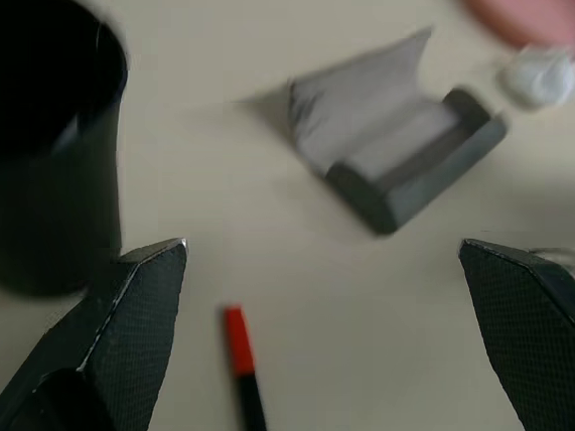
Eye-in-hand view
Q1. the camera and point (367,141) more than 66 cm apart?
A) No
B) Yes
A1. A

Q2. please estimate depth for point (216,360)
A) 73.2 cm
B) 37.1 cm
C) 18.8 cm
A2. C

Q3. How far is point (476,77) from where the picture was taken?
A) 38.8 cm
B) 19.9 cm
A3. A

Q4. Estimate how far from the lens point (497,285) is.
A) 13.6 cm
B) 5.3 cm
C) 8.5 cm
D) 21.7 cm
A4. C

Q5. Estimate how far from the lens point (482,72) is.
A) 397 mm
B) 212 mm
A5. A

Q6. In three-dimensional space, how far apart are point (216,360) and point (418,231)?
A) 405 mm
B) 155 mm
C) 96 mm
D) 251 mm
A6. B

